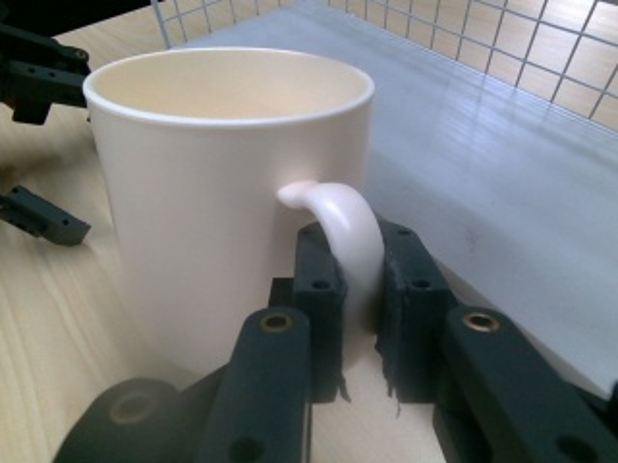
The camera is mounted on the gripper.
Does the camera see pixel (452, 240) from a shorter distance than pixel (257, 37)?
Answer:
Yes.
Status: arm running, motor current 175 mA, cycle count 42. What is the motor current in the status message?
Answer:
175 mA
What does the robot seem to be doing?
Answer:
It seems to be gripping a mug by its handle.
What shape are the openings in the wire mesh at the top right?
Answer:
Roughly square
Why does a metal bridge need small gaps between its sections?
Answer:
The gaps give the metal room to expand when it gets hot.
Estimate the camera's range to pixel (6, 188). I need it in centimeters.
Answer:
27.1
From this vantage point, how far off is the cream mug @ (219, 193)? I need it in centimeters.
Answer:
9.5
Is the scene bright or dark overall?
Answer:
Bright
